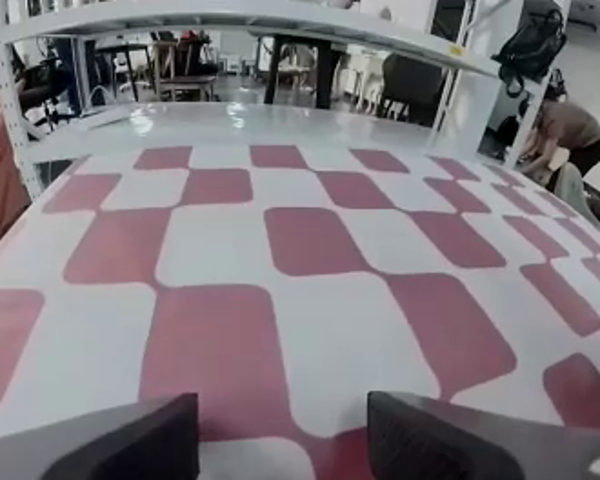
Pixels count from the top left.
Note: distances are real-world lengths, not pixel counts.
The direct distance between the spot at (439, 80) and the spot at (408, 40) works out to 1.28 meters.
Of the pair the spot at (475, 97) and the spot at (171, 142), the one farther out is the spot at (475, 97).
From the viewpoint of this photo, the spot at (226, 297) is 0.15 meters away.
